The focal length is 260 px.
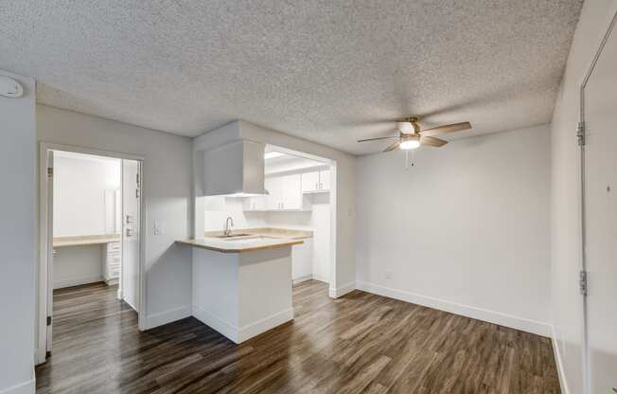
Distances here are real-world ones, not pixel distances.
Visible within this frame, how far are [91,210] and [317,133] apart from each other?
15.8ft

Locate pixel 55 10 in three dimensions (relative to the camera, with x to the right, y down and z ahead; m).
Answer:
(-1.27, -0.93, 1.31)

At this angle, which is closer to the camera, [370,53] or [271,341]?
[370,53]

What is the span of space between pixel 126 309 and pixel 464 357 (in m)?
4.29

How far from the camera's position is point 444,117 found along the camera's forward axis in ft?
9.25

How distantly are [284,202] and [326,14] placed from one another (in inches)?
181

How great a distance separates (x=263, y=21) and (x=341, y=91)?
99cm

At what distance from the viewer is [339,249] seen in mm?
4320

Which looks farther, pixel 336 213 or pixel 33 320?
pixel 336 213

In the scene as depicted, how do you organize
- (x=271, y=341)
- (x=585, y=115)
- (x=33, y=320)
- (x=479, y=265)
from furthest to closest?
(x=479, y=265), (x=271, y=341), (x=33, y=320), (x=585, y=115)

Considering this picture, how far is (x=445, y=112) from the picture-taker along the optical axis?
266 centimetres

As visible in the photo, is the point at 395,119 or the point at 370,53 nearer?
the point at 370,53

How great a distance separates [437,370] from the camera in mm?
2369

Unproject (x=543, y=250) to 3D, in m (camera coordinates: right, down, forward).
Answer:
(2.71, 0.62, 3.02)

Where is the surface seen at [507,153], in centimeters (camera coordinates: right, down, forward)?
(248, -54, 326)

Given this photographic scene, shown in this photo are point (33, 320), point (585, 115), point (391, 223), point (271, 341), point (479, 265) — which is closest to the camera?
point (585, 115)

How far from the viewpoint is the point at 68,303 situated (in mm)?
3896

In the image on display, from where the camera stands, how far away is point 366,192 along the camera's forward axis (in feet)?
15.1

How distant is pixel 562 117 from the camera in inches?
79.0

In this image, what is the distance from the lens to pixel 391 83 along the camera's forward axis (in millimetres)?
2074

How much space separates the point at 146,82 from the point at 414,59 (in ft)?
6.60

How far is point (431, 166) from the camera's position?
388cm

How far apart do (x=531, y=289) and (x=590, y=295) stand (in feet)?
7.65
